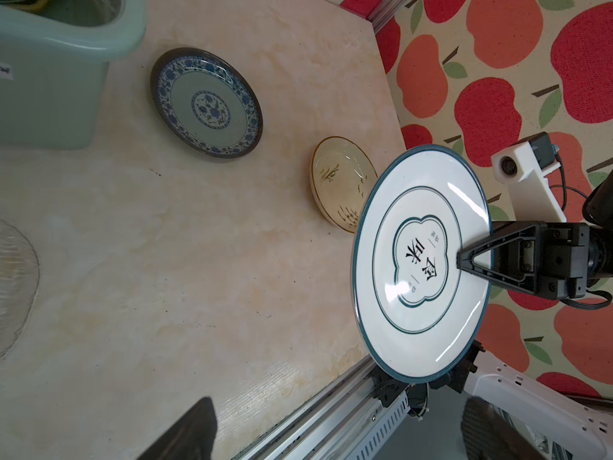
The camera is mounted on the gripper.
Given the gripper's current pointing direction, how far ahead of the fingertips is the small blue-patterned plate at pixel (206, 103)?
399 mm

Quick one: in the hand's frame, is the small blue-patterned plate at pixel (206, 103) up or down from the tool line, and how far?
Up: 75 mm

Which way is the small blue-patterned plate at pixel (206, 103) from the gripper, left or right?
Left

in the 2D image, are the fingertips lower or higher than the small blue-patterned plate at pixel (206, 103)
Lower

